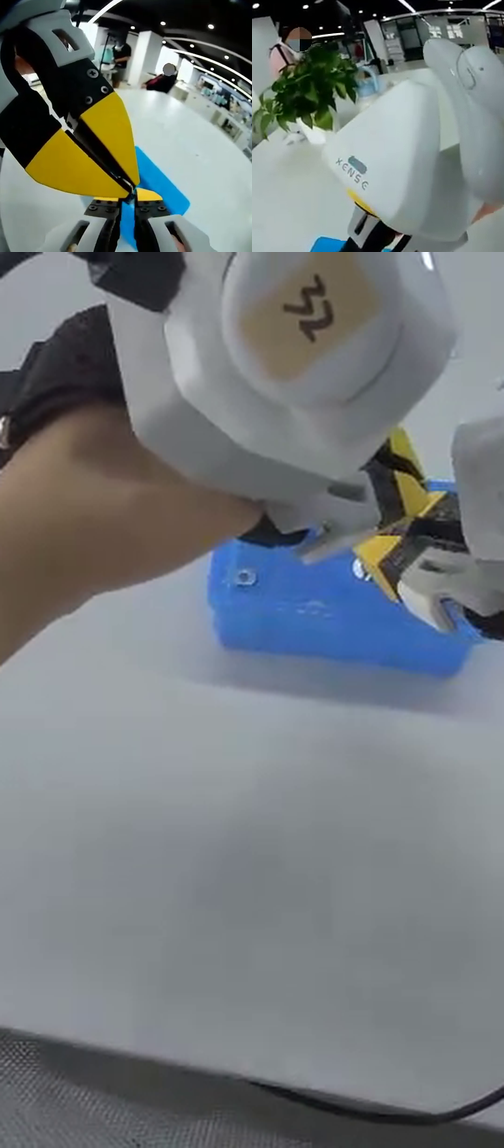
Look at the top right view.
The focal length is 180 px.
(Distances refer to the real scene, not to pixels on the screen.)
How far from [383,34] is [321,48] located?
501.8cm

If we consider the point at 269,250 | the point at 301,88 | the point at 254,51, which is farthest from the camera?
the point at 254,51

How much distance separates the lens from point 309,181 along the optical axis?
0.467 metres

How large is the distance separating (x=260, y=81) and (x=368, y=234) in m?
3.075

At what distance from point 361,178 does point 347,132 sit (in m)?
0.020

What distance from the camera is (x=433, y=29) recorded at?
471.1 centimetres

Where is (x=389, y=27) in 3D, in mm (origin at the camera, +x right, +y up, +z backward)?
(437, 2924, -4831)

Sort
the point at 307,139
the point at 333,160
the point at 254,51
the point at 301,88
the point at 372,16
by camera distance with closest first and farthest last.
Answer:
the point at 333,160
the point at 301,88
the point at 307,139
the point at 254,51
the point at 372,16

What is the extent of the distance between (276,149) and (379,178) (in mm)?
838

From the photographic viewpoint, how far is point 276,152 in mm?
715

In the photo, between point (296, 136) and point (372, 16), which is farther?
point (372, 16)

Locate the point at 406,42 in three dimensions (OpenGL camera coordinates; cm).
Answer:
(87.4, 247.9, -493.5)

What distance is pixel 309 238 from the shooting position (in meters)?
0.293

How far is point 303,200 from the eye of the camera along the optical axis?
1.316ft

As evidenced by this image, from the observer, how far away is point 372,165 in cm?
5.9

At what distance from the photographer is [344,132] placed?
0.232 feet

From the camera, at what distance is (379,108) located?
6.7 centimetres

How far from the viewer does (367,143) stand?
0.208 feet

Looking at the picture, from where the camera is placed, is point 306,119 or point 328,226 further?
point 306,119

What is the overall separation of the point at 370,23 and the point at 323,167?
17.376ft

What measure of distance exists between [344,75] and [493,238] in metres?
0.569

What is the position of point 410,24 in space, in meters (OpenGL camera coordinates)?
(1.025, 3.026, -4.718)

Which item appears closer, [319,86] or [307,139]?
[319,86]
